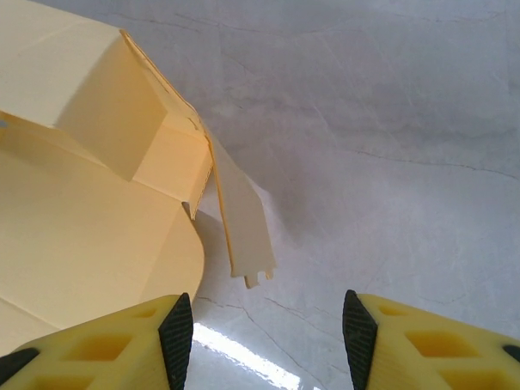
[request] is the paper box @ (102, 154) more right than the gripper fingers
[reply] No.
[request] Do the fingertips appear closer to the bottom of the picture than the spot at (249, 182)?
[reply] Yes.
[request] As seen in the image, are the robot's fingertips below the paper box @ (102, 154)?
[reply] Yes.
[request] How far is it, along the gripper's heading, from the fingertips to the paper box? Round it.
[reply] 0.05 metres.
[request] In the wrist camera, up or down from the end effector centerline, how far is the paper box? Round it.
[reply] 0.03 metres up.
